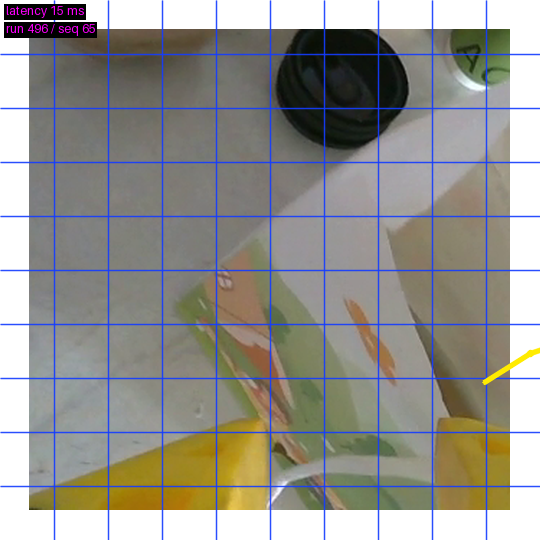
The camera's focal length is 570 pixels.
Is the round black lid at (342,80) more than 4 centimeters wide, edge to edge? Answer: yes
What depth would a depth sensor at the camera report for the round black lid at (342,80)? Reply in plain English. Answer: Looks like 40.6 centimeters.
